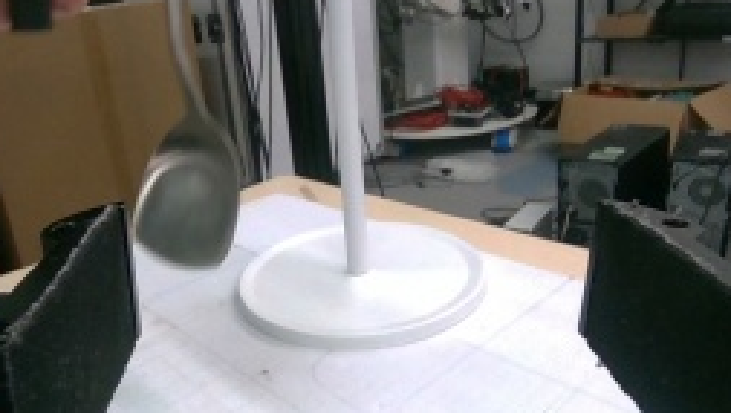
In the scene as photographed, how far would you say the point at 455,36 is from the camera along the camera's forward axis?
11.033 ft

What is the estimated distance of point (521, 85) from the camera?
3.400 metres

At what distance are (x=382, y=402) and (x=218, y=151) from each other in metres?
0.188

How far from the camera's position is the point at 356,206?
519 millimetres

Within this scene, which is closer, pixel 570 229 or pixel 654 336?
pixel 654 336

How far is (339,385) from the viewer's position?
41.0cm

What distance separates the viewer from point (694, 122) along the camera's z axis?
2.386 m

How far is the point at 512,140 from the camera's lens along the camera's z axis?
10.455ft

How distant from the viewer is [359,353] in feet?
1.459

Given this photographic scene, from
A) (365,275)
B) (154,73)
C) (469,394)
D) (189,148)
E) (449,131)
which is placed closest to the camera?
(189,148)

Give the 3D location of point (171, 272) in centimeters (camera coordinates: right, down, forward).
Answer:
(-18.9, 6.5, 59.4)

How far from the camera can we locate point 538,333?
1.490 feet

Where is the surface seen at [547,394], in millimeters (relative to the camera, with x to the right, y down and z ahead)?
(109, 114, 392)

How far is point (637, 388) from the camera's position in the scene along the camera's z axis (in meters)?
0.093

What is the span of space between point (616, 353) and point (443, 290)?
40.7 centimetres

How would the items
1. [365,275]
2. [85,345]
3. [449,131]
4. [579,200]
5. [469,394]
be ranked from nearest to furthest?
[85,345]
[469,394]
[365,275]
[579,200]
[449,131]

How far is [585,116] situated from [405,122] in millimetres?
862

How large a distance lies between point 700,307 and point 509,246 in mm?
541

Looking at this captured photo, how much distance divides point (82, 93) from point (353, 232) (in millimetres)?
1551

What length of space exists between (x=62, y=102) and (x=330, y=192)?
4.192ft

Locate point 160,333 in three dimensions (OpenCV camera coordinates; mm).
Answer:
(-164, 102, 487)

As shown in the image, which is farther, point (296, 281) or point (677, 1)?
point (677, 1)

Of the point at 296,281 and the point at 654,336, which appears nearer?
the point at 654,336
